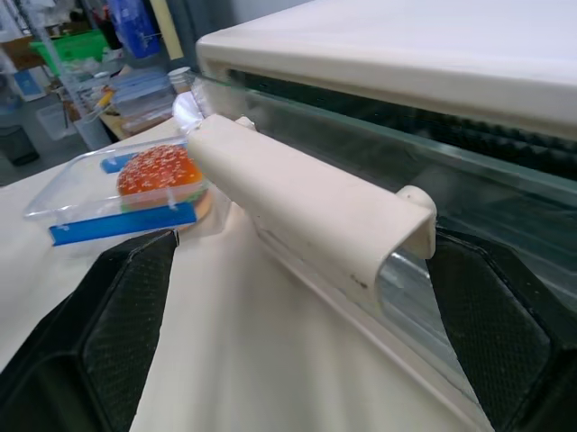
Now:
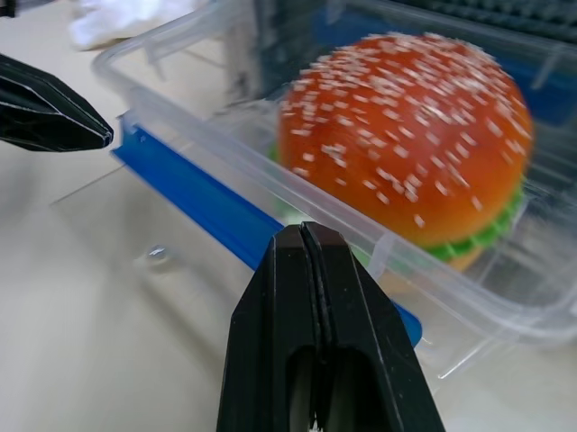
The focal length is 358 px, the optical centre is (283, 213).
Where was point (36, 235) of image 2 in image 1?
hidden
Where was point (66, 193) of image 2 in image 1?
hidden
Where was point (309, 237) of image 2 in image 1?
on the gripper
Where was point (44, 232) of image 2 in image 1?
hidden
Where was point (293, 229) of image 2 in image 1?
on the gripper
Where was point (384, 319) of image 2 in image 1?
on the gripper
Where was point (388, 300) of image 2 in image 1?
on the gripper
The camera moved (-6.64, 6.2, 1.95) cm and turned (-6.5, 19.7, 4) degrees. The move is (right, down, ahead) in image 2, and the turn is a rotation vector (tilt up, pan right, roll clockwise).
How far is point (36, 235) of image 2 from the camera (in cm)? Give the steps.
In image 1: hidden, so can't triangulate
Depth by eye ≈ 21.4 cm
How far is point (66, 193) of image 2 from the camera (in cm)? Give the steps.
In image 1: hidden, so can't triangulate
Depth by eye ≈ 23.9 cm
